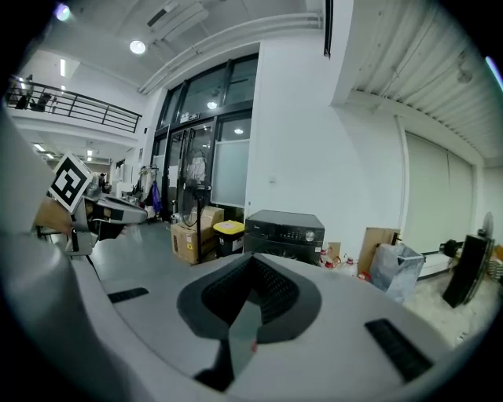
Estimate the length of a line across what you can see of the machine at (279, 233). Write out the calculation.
Physical size ~ 59.6 cm
Endpoints: (244, 228), (323, 241)
Size in the image = sqrt((323 - 244)**2 + (241 - 228)**2) = 80 px
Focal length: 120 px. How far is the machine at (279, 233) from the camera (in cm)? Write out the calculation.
Distance = focal length * physical size / size in the image = 120 * 59.6 / 80 = 89.4 cm
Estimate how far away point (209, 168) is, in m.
2.308
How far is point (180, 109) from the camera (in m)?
2.916
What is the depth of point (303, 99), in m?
1.401
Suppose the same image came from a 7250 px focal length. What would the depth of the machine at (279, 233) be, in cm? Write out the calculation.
Distance = focal length * physical size / size in the image = 7250 * 59.6 / 80 = 5401.2 cm
